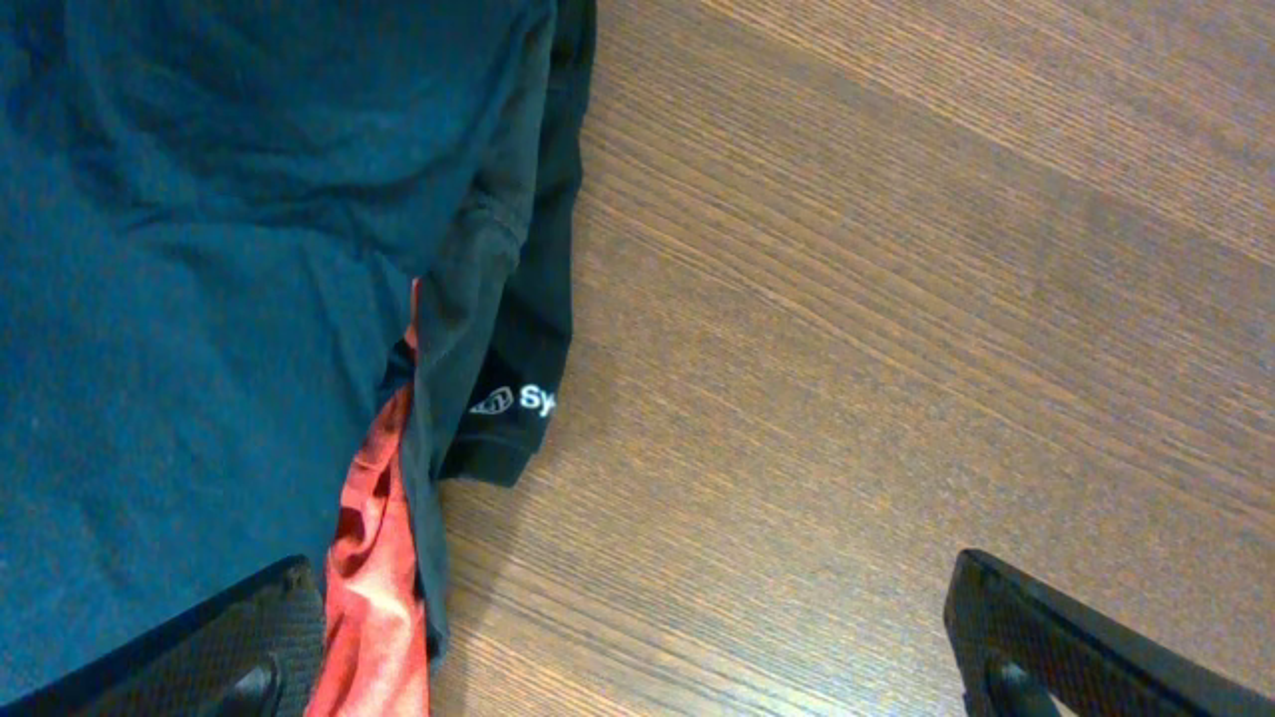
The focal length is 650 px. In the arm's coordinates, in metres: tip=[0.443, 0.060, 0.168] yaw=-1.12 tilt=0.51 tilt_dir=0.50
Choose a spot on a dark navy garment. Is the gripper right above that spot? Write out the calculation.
Dark navy garment: at (246, 140)
Where the gripper would land: (647, 462)
Offset right in the image ≈ -0.131 m
Offset up in the image ≈ 0.110 m
Image right, in the arm's axes = (cos(yaw), sin(yaw)) = (cos(-1.12), sin(-1.12)) = (0.436, -0.900)
Image up, in the arm's axes = (-sin(yaw), cos(yaw)) = (0.900, 0.436)
Move = offset right · image right + offset up · image up = -0.131 · (0.436, -0.900) + 0.110 · (0.900, 0.436) = (0.042, 0.166) m
Target = tip + move = (0.443, 0.060) + (0.042, 0.166) = (0.485, 0.226) m
Distance to move = √(0.042² + 0.166²) = 0.171 m
Lined up (within 0.02 m)? 0.171 ≥ 0.02, so no
